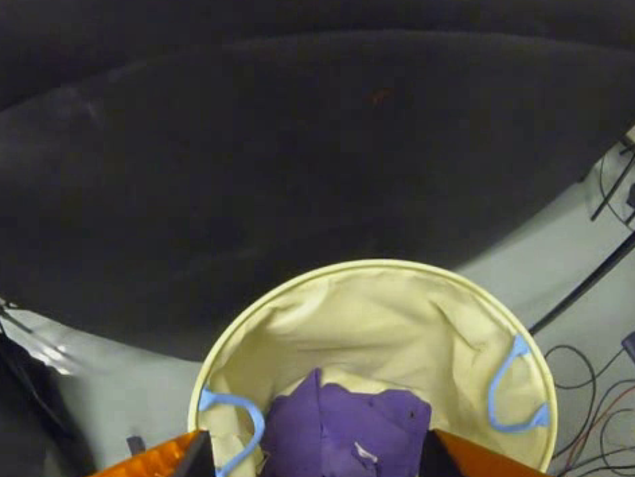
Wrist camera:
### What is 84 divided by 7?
84 divided by 7 is 12.

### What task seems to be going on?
Handling laundry in a basket

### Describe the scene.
A round cream fabric basket with blue handles stands on a pale grey floor, with purple cloth inside it. A large dark surface fills much of the upper view, and loose cables lie on the floor at the right. Parts of an orange and black gripper show at the bottom edge.

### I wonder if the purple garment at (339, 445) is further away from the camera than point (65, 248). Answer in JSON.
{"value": true}

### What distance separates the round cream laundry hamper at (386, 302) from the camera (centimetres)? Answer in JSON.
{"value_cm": 51.0}

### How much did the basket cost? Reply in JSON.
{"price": null, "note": "can't tell from the photo"}

